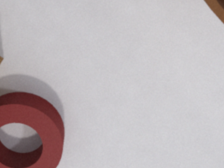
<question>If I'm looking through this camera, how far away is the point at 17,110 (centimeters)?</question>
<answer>24.2 centimeters</answer>
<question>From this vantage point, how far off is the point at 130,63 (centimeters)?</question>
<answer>25.5 centimeters</answer>
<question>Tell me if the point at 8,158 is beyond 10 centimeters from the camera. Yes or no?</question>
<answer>yes</answer>
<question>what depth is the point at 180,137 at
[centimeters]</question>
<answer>27.6 centimeters</answer>
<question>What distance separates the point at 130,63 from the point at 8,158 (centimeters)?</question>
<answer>10.0 centimeters</answer>
